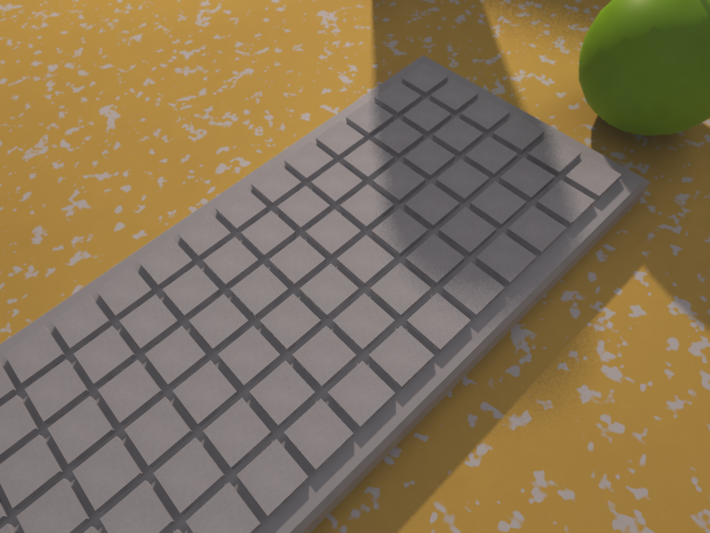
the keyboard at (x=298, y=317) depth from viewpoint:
7.5 inches
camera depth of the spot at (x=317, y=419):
6.7 inches
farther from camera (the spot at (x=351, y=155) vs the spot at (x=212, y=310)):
The spot at (x=351, y=155)
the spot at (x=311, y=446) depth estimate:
6.5 inches
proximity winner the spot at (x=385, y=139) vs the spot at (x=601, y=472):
The spot at (x=601, y=472)
